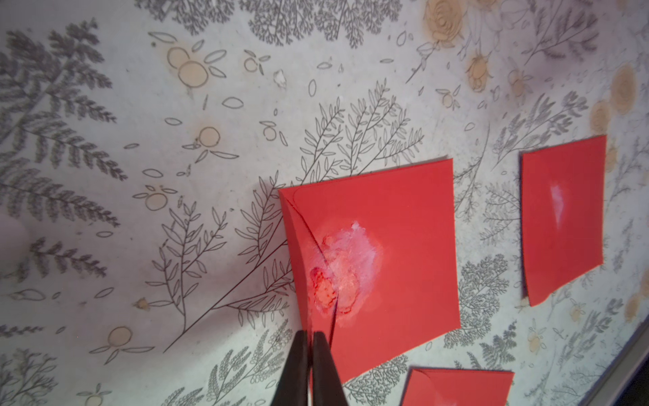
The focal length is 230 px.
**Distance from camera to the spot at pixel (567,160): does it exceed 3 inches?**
Yes.

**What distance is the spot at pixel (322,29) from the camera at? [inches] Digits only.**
4.2

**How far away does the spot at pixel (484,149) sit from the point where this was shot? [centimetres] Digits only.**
14.5

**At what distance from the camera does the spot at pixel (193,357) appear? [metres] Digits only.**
0.104

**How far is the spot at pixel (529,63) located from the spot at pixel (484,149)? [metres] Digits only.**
0.062

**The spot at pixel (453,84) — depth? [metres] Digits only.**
0.132

